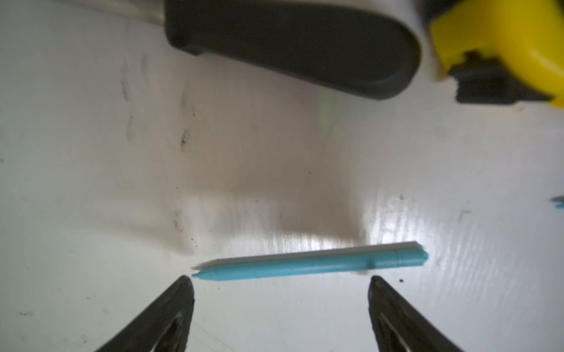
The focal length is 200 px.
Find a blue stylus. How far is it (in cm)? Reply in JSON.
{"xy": [326, 260], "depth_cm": 10.0}
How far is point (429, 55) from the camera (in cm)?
7.0
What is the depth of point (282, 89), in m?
0.078
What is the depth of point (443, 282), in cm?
10.1
